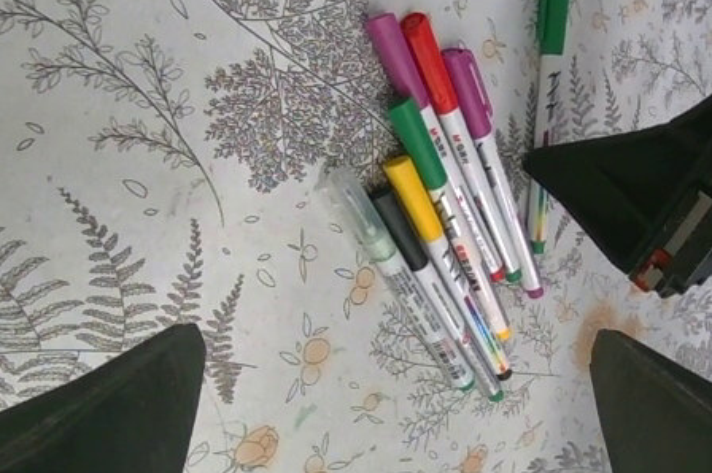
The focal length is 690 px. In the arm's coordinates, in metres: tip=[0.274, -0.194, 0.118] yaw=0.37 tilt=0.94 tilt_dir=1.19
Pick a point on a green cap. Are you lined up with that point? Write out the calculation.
Green cap: at (404, 115)
Going straight down, the gripper lands at: (174, 253)
Error right in the image: about 0.091 m
Error up in the image: about 0.044 m
Image right, in the arm's axes = (cos(yaw), sin(yaw)) = (cos(0.37), sin(0.37)) = (0.932, 0.362)
Image up, in the arm's axes = (-sin(yaw), cos(yaw)) = (-0.362, 0.932)
Move = error right * image right + error up * image up = 0.091 * (0.932, 0.362) + 0.044 * (-0.362, 0.932) = (0.069, 0.074) m
New position = tip + move = (0.274, -0.194) + (0.069, 0.074) = (0.343, -0.120) m
Distance to move = sqrt(0.069^2 + 0.074^2) = 0.101 m
Lined up (within 0.02 m)? 0.101 >= 0.02, so no
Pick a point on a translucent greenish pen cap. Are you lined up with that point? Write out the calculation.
Translucent greenish pen cap: at (339, 186)
Going straight down, the gripper lands at: (174, 253)
Error right in the image: about 0.065 m
Error up in the image: about 0.016 m
Image right, in the arm's axes = (cos(yaw), sin(yaw)) = (cos(0.37), sin(0.37)) = (0.932, 0.362)
Image up, in the arm's axes = (-sin(yaw), cos(yaw)) = (-0.362, 0.932)
Move = error right * image right + error up * image up = 0.065 * (0.932, 0.362) + 0.016 * (-0.362, 0.932) = (0.055, 0.038) m
New position = tip + move = (0.274, -0.194) + (0.055, 0.038) = (0.329, -0.156) m
Distance to move = sqrt(0.055^2 + 0.038^2) = 0.067 m
Lined up (within 0.02 m)? 0.067 >= 0.02, so no
